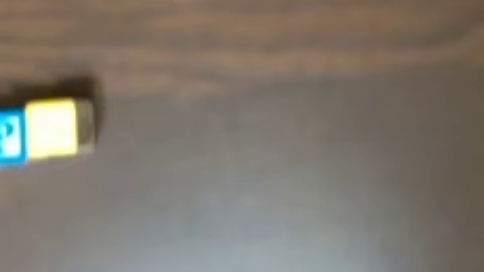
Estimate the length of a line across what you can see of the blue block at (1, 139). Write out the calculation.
Actual size ≈ 3.2 cm
Endpoints: (0, 110), (3, 165)
Size in the image = sqrt((3 - 0)^2 + (165 - 110)^2) = 55 px
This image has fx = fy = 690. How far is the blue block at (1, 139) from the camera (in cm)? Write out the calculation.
Depth = focal length * actual size / size in the image = 690 * 3.2 / 55 = 40.1 cm
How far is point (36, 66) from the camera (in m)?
0.438
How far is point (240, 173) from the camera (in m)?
0.425
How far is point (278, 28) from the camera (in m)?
0.433
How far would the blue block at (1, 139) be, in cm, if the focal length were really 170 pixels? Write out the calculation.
Depth = focal length * actual size / size in the image = 170 * 3.2 / 55 = 9.9 cm
